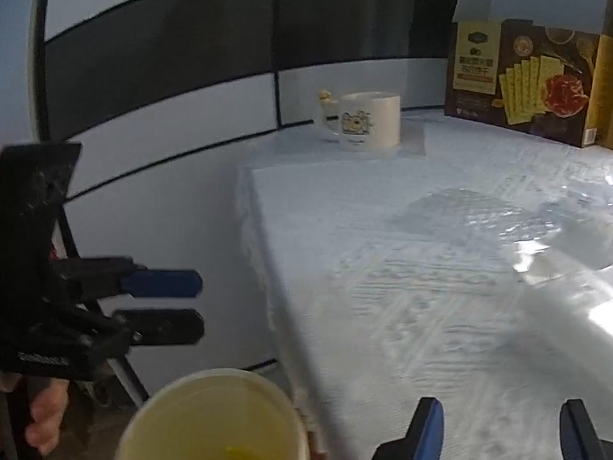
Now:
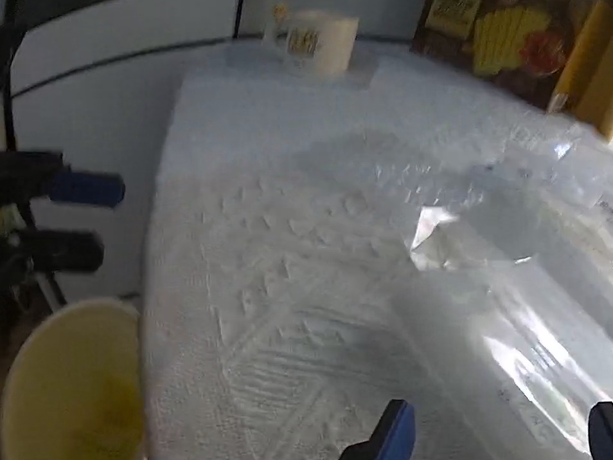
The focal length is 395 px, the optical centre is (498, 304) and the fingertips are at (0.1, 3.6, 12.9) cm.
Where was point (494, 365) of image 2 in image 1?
out of view
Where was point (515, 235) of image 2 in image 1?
[594, 252]
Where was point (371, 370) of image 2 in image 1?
[519, 361]
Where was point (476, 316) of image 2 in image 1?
[589, 310]
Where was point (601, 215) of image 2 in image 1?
out of view
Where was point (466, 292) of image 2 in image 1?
[575, 295]
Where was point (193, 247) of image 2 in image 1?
[334, 299]
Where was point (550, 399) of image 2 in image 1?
out of view
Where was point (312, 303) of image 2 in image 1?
[456, 323]
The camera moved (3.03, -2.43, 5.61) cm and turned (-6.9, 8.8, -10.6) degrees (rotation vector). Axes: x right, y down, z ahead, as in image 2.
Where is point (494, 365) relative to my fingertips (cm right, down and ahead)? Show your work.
Match in image 1: out of view, so can't triangulate
Estimated depth ≈ 18.2 cm
Right of the camera = (x - centre x) × depth / focal length = (494 - 498) × 18.2 / 395 = -0.2 cm
Down from the camera = (y - centre y) × depth / focal length = (365 - 304) × 18.2 / 395 = 2.8 cm
Offset = (right, down, depth) - fingertips = (-0.2, 2.8, 18.2) - (0.1, 3.6, 12.9) = (-0.3, -0.8, 5.3) cm
Between the fingers? no
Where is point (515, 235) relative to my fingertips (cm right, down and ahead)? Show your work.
Match in image 1: (594, 252)
Lens distortion: too large to triangulate
Estimated depth ≈ 27.8 cm
Right of the camera = (x - centre x) × depth / focal length = (515 - 498) × 27.8 / 395 = 1.2 cm
Down from the camera = (y - centre y) × depth / focal length = (235 - 304) × 27.8 / 395 = -4.9 cm
Offset = (right, down, depth) - fingertips = (1.2, -4.9, 27.8) - (0.1, 3.6, 12.9) = (1.1, -8.5, 14.9) cm
Between the fingers? no
